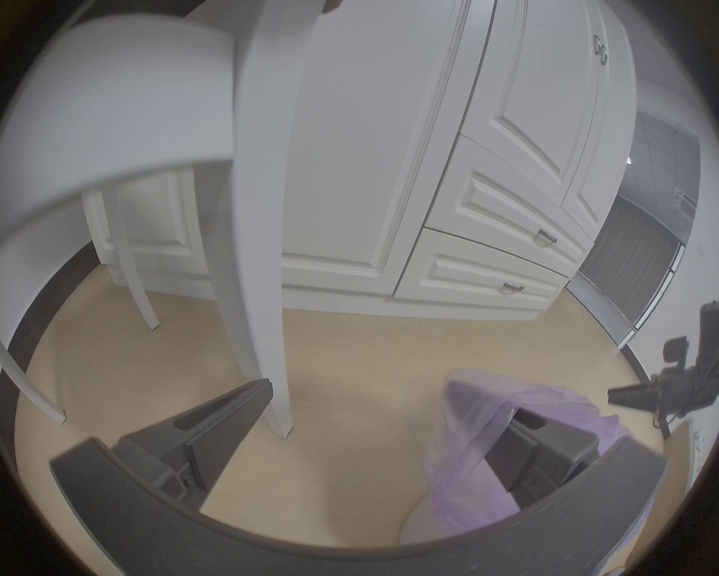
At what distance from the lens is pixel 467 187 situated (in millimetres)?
313

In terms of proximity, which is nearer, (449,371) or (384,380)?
(384,380)

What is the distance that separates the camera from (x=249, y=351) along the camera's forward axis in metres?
0.096

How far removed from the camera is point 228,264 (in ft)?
0.205

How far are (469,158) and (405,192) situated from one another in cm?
13.8

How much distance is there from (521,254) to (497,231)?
14.5 cm

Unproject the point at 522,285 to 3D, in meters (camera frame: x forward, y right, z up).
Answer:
(0.520, 0.535, 0.011)

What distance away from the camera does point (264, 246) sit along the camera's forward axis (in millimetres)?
68

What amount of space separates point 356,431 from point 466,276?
426mm

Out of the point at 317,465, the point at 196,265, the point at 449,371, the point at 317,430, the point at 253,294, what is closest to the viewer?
the point at 253,294

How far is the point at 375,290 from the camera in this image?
44.5 centimetres

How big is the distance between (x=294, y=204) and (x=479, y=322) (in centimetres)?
66.5

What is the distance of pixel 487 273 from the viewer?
46.6cm

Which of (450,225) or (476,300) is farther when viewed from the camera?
(476,300)

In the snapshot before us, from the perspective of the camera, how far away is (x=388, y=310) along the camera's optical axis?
0.505 m

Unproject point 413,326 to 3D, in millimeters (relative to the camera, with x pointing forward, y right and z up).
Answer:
(521, 150, -104)

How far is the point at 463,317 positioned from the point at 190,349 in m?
0.735

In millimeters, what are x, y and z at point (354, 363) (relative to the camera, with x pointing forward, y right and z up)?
(389, -10, -156)

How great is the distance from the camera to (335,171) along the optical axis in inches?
10.91

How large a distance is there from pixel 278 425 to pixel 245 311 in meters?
0.201

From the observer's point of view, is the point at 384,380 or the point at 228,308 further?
the point at 384,380

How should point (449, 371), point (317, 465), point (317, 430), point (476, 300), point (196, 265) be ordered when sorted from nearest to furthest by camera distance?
1. point (317, 465)
2. point (317, 430)
3. point (196, 265)
4. point (449, 371)
5. point (476, 300)

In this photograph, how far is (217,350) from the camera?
0.324 metres
